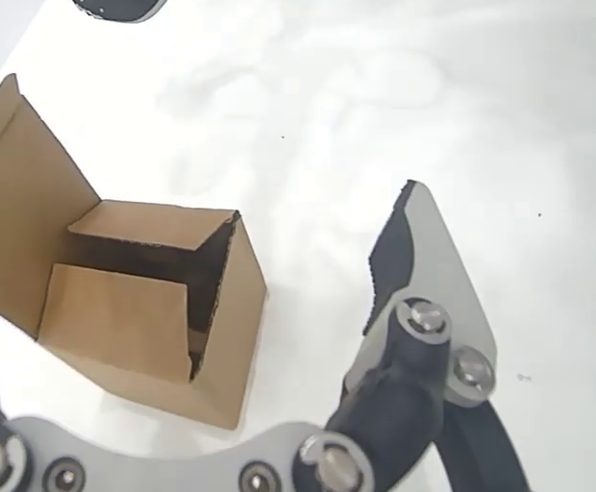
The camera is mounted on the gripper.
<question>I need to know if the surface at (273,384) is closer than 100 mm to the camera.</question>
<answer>no</answer>
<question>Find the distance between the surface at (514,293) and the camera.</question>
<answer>approximately 280 mm</answer>
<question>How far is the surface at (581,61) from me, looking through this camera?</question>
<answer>approximately 356 mm</answer>
